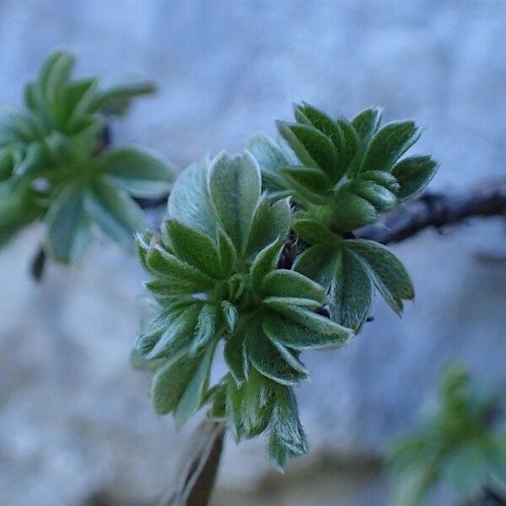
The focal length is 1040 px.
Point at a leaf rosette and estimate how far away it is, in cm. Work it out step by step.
Position in the image: (230, 306)
Edges: (205, 162), (281, 465)
Apparent size = sqrt((281 - 205)^2 + (465 - 162)^2) = 312 px
Real size: about 2.5 cm
Distance from the camera = focal length * real size / apparent size = 1040 * 2.5 / 312 = 8.3 cm
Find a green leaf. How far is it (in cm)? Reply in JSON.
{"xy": [235, 194], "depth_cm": 8.7}
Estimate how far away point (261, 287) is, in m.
0.08
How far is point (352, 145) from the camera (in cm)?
8.5
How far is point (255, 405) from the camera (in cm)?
8.0
